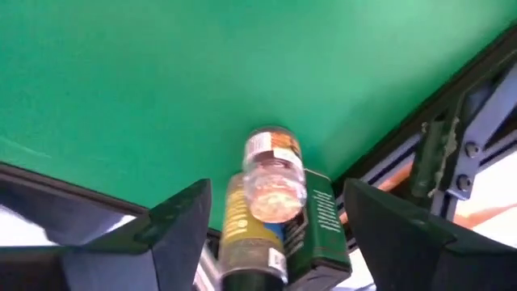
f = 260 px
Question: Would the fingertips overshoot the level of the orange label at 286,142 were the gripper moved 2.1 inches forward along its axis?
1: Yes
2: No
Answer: 2

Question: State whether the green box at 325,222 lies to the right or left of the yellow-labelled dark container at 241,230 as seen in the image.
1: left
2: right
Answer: 2

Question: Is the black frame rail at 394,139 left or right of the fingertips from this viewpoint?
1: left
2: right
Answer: 2

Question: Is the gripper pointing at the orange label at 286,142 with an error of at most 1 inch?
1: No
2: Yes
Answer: 2

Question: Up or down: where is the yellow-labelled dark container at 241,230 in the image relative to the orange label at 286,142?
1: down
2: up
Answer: 1

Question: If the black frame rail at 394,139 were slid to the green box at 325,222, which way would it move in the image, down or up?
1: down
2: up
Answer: 1

